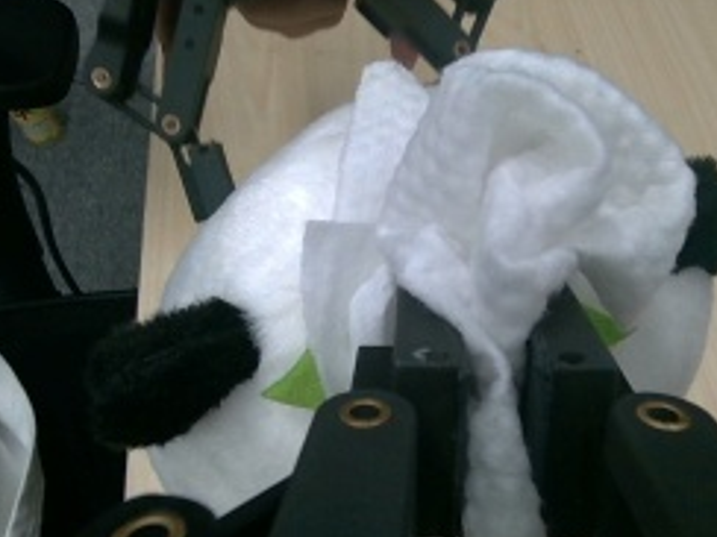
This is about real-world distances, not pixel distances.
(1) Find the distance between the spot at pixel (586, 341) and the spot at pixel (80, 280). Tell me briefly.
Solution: Around 116 cm.
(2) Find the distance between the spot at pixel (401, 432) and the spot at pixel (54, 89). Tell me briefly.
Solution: Around 39 cm.
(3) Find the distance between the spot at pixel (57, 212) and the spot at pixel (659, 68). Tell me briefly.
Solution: Around 108 cm.
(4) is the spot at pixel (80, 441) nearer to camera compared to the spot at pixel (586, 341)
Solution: nope
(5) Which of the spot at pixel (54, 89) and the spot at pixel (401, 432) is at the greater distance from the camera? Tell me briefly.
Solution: I think the spot at pixel (54, 89).
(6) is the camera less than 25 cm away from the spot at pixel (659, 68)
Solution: nope
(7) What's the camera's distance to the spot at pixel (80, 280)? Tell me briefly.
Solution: I'd say 113 cm.
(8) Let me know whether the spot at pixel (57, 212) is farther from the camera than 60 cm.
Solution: yep
